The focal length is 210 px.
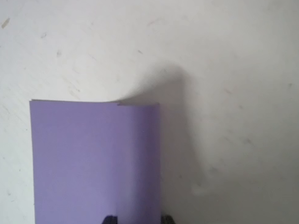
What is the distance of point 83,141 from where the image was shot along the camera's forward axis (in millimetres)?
102

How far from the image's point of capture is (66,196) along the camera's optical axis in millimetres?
109

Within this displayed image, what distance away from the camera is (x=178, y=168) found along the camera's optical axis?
0.308ft

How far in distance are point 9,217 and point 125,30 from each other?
0.13m

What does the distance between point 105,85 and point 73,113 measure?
0.87 inches

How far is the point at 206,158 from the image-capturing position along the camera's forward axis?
0.296 ft

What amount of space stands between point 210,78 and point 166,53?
0.02 metres

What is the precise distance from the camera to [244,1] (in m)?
0.08

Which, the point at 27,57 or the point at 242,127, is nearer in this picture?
the point at 242,127

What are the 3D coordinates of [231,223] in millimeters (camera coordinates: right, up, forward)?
(34, -44, 90)

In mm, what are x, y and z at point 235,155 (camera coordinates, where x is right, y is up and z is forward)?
(35, -16, 87)

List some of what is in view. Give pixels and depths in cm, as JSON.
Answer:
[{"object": "paper", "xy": [83, 169], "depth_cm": 10.3}]

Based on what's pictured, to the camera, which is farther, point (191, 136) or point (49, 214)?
point (49, 214)

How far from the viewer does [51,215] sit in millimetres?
113

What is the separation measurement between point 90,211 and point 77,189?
0.040ft

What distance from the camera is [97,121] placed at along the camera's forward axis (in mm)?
98

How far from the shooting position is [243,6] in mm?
80

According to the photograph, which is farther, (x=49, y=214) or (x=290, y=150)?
(x=49, y=214)
